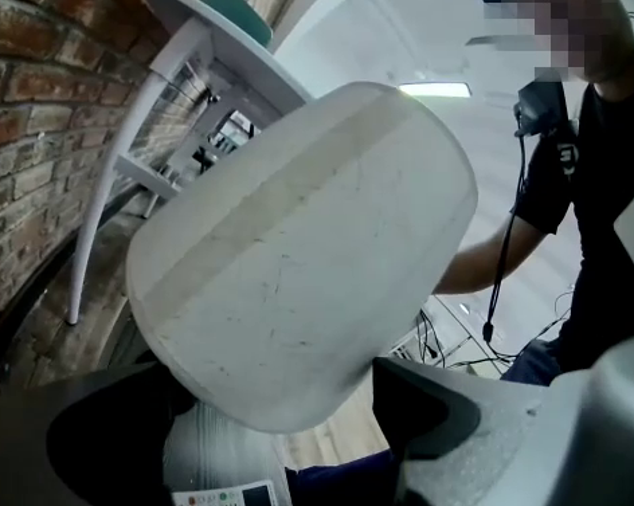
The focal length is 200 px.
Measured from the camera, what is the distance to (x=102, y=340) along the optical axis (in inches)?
13.78

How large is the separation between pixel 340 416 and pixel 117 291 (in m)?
1.219

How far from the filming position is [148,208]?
0.884 meters

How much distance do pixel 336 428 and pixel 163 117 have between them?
5.550ft

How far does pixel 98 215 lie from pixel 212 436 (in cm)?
41.1

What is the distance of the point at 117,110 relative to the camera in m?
0.294

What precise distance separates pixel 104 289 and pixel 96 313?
10.3cm

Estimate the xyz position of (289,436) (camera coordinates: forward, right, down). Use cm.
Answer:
(62.0, -7.7, 71.4)

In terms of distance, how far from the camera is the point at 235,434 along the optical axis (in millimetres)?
219

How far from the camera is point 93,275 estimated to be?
1.415 ft

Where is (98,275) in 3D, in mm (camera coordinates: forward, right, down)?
(450, -729, 72)

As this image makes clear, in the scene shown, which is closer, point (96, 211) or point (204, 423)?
point (204, 423)

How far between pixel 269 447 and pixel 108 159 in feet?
1.708

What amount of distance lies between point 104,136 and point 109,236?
0.490 metres

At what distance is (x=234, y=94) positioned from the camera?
314 millimetres

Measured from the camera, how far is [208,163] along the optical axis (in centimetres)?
111.7

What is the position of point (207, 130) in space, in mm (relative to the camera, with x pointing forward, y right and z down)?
(292, -181, -217)

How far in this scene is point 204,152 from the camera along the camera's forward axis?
108.3 centimetres

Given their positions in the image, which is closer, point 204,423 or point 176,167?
point 204,423

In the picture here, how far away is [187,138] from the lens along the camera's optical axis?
267 mm
